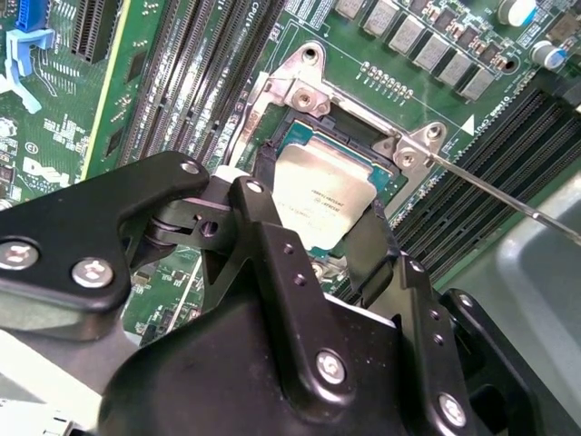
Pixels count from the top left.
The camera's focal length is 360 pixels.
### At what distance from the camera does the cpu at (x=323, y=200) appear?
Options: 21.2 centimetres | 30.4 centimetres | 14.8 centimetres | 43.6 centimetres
14.8 centimetres

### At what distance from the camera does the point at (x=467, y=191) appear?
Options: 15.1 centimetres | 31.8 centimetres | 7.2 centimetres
15.1 centimetres

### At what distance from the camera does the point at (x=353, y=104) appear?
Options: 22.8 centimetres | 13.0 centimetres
13.0 centimetres

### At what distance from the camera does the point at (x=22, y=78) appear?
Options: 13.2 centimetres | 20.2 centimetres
13.2 centimetres

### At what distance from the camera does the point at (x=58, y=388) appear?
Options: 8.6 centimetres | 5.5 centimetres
5.5 centimetres

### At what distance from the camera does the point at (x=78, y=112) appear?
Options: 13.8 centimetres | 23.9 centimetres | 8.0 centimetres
13.8 centimetres

